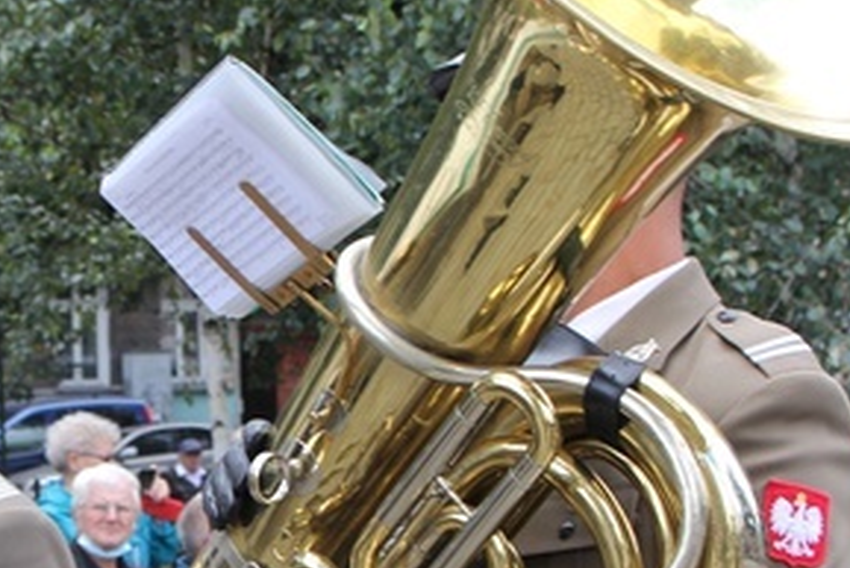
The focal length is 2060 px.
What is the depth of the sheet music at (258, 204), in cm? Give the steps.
Opposite edges: (162, 118), (322, 278)
Actual size ≈ 25.7 cm
Apparent size = √((322 − 162)² + (278 − 118)²) = 226 px
Distance from the camera = focal length × actual size ÷ apparent size = 2060 × 25.7 ÷ 226 = 234.3 cm
